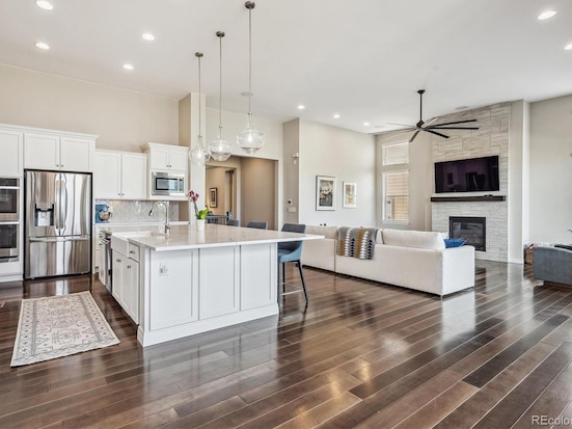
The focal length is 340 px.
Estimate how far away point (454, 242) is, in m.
4.902
